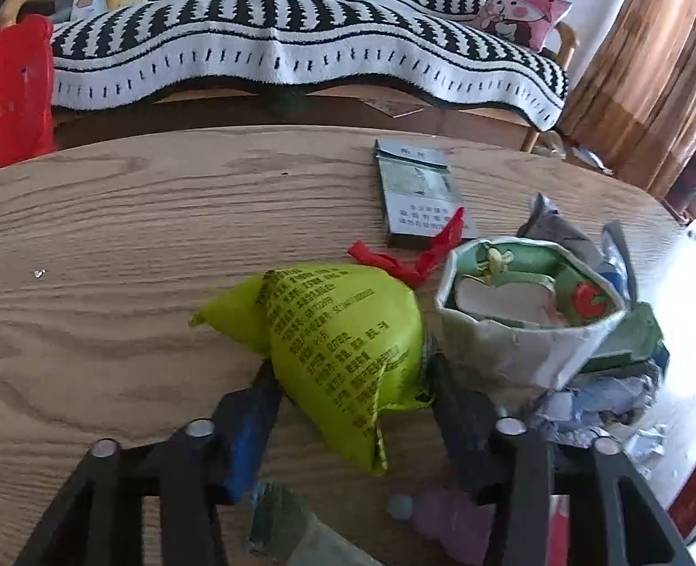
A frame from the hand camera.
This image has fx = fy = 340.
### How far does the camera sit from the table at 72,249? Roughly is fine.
0.15 m.

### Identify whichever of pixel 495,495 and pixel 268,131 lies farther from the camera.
Pixel 268,131.

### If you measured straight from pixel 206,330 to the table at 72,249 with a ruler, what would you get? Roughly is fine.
0.11 m.

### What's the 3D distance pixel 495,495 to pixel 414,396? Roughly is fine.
0.04 m.

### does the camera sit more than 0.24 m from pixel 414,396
No.

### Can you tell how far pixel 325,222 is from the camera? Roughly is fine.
0.20 m.

